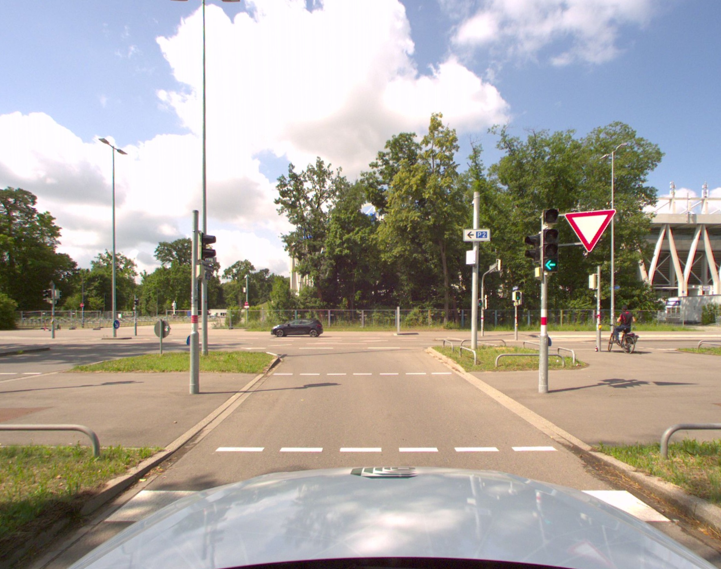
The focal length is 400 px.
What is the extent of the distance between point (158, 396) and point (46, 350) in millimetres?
13535

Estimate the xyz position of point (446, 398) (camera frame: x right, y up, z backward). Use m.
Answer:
(1.63, -2.11, -7.24)

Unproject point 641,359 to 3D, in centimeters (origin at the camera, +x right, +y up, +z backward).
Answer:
(910, -238, -1223)

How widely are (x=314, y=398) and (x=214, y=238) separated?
365 cm

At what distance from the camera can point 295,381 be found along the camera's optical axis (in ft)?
29.7

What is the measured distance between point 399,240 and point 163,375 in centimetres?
3008

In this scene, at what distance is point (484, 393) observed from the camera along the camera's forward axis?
7423mm

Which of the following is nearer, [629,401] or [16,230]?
[629,401]

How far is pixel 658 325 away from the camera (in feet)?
132

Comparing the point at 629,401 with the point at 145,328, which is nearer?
the point at 629,401

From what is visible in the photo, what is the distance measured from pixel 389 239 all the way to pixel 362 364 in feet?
100

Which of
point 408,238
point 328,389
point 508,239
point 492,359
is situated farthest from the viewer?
point 508,239

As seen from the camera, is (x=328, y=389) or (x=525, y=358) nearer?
(x=328, y=389)

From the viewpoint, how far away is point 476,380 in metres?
8.86

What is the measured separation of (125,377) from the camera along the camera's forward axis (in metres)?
9.65

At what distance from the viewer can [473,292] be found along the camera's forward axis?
150 ft

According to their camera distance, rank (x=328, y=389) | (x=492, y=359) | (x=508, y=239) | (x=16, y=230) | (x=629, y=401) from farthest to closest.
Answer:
(x=16, y=230) → (x=508, y=239) → (x=492, y=359) → (x=328, y=389) → (x=629, y=401)

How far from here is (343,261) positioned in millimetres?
46257

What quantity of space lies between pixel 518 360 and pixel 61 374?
40.2 ft

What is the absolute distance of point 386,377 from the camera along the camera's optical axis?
9487 mm

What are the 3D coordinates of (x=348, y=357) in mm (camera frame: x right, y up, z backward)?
(-383, -2575, -13916)

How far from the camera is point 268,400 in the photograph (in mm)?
7036

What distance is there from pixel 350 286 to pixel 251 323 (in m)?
11.7
